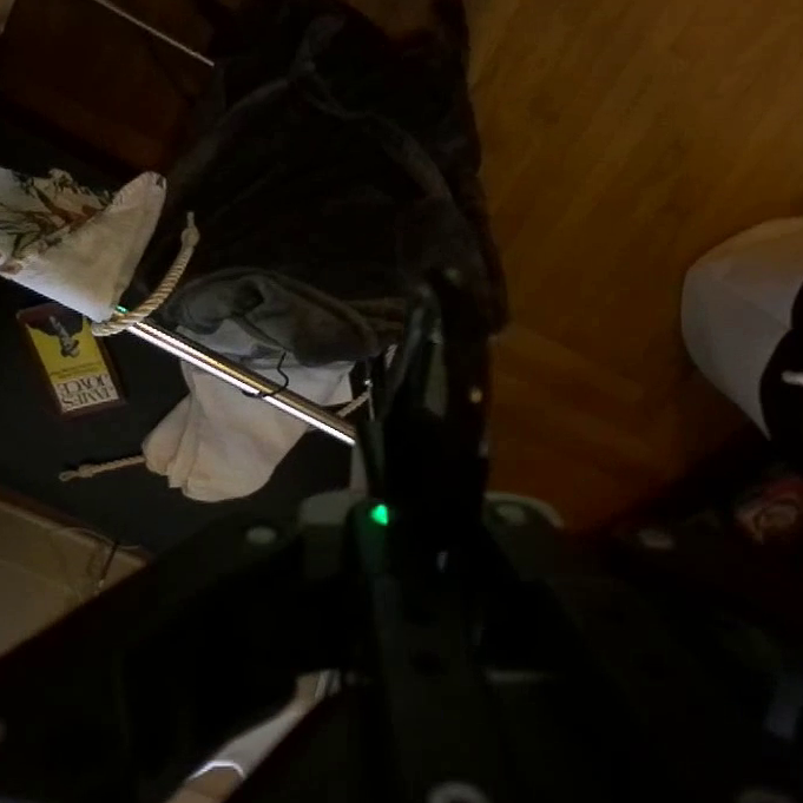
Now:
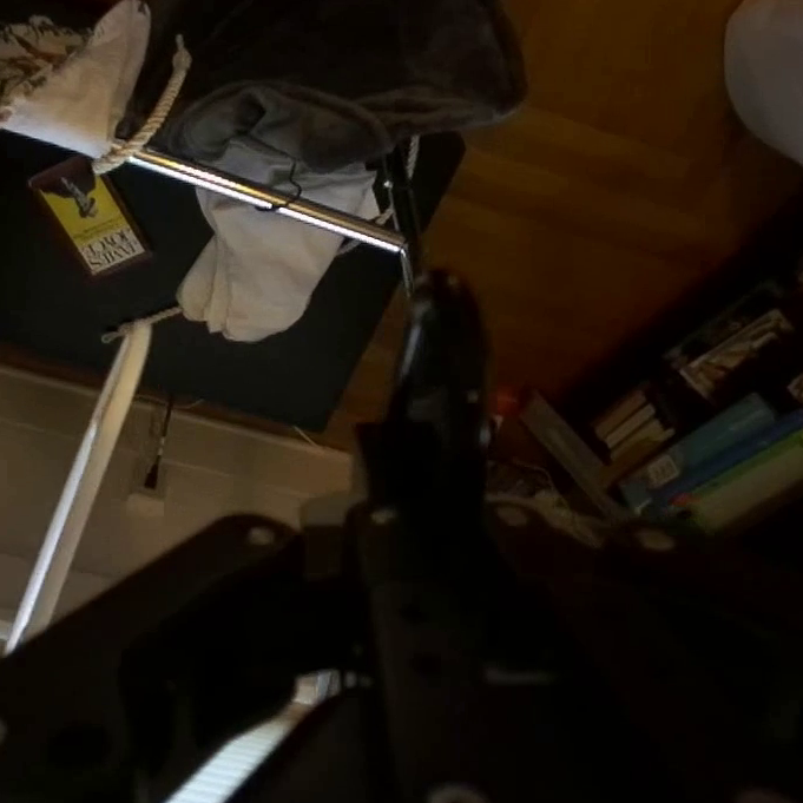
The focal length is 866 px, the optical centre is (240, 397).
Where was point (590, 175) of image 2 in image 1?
[550, 386]
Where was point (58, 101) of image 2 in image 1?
[69, 263]
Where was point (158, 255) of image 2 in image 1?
[131, 404]
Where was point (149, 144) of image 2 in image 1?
[149, 316]
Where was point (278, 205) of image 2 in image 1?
[264, 393]
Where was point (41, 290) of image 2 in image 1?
[9, 419]
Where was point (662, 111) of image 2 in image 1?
[621, 339]
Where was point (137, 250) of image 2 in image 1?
[111, 396]
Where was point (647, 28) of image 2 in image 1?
[615, 264]
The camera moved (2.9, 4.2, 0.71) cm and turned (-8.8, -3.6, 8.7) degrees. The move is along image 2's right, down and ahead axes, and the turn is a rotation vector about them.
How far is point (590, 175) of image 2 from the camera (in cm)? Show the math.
In image 1: (550, 386)
Lens distortion: small
Corrected for the turn = (550, 386) rotated by (8.8, 3.6, -8.7) degrees = (603, 197)
Shift in y = 197 − 175 = 22 px
Pixels from centre = 197 − 397 = -200 px
Depth = (focal length × move down − pixels from centre × move ahead) / shift = (866 × 4.2 − (-200) × 0.71) / 22 = (3637.2 − (-142)) / 22 = 3779.2 / 22 = 171.8 cm
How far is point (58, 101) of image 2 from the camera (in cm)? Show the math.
In image 1: (69, 263)
Lens distortion: small
Corrected for the turn = (69, 263) rotated by (8.8, 3.6, -8.7) degrees = (91, 150)
Shift in y = 150 − 101 = 49 px
Pixels from centre = 150 − 397 = -247 px
Depth = (focal length × move down − pixels from centre × move ahead) / shift = (866 × 4.2 − (-247) × 0.71) / 49 = (3637.2 − (-175.37)) / 49 = 3812.57 / 49 = 77.8 cm
